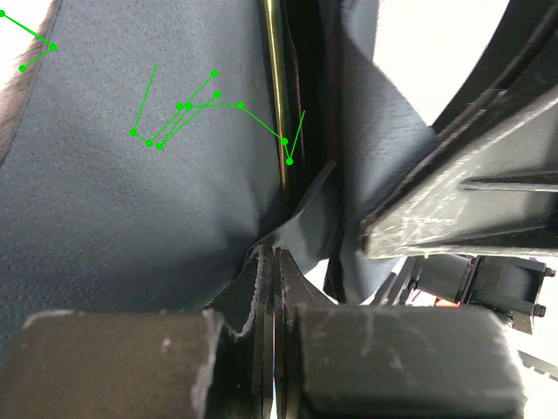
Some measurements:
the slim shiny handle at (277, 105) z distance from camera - 131 millimetres
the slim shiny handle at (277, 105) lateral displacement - right by 3 millimetres
